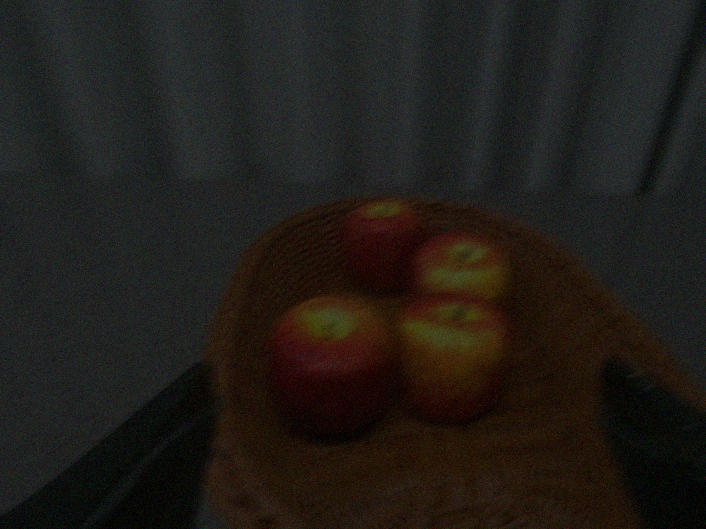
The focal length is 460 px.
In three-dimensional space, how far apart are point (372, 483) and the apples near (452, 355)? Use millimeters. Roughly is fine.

76 mm

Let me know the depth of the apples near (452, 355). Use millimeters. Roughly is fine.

238 mm

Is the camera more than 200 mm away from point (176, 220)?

yes

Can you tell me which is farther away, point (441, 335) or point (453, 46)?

point (453, 46)

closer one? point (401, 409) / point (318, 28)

point (401, 409)

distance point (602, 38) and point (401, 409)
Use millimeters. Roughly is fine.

582 mm

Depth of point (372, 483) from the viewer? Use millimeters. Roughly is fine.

229 mm

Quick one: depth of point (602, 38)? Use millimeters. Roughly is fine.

595 mm

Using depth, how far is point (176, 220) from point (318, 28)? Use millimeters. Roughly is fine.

289 mm

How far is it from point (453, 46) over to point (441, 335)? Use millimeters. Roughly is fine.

484 mm

